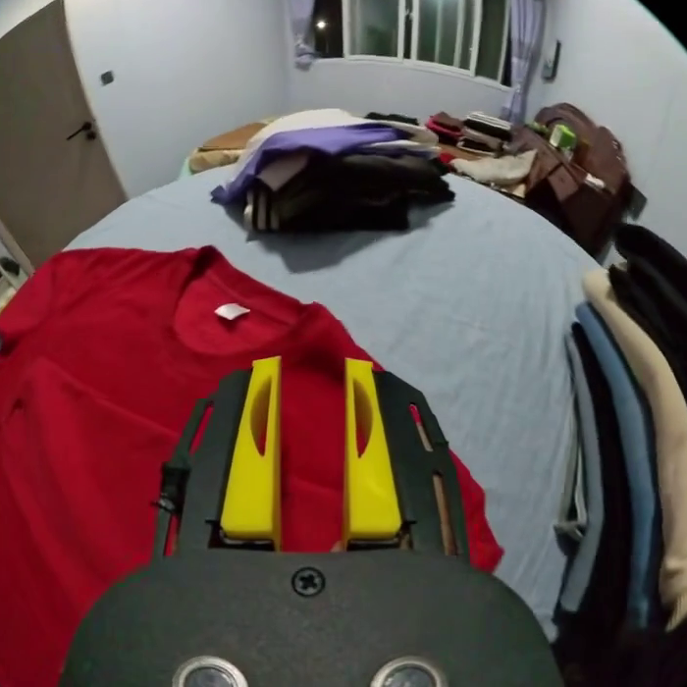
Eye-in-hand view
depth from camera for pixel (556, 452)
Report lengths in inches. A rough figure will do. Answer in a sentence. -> Pixel (556, 452) lies at roughly 8 inches from the camera.
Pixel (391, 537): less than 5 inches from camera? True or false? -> true
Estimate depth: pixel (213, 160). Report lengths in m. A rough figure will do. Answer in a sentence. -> Pixel (213, 160) lies at roughly 1.45 metres from the camera.
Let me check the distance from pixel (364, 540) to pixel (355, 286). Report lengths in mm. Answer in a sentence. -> In the real scene, pixel (364, 540) and pixel (355, 286) are separated by 267 millimetres, point to point.
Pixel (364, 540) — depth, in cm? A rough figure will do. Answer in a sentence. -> The camera sees pixel (364, 540) at a depth of 6 centimetres.
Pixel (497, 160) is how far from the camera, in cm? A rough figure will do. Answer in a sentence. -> Pixel (497, 160) lies at roughly 133 centimetres from the camera.
